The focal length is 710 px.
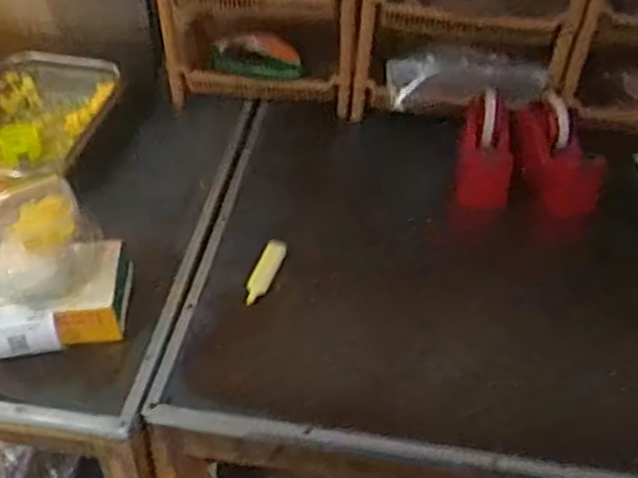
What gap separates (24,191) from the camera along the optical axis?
0.697m

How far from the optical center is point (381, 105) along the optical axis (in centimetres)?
111.1

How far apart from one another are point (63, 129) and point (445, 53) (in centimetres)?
58.7

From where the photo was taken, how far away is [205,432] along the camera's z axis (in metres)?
0.717

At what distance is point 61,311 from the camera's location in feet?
2.426

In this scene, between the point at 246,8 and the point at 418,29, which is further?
the point at 246,8

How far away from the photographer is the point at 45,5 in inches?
50.87

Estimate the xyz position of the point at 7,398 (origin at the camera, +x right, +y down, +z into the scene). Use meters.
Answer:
(-0.343, 0.175, 0.747)

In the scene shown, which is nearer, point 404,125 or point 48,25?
point 404,125

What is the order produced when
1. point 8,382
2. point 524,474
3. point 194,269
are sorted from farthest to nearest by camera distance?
1. point 194,269
2. point 8,382
3. point 524,474

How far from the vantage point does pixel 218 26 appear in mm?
1215

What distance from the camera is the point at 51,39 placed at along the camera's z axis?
133.3 cm

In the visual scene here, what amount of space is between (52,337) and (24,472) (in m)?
0.562

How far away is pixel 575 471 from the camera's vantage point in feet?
2.226

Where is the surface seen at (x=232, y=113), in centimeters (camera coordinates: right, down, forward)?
(-14.2, -20.5, 115.4)

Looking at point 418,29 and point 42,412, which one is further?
point 418,29

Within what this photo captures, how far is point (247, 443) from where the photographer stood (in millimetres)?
726

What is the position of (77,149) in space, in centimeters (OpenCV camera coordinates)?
(-35.9, -13.3, 103.1)

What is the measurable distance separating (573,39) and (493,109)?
0.138 metres

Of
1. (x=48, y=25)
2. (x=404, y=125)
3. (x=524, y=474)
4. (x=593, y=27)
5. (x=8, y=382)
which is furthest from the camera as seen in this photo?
(x=48, y=25)

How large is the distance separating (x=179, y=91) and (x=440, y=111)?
0.422m

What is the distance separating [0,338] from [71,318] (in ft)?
0.253

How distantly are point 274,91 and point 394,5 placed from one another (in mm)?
230
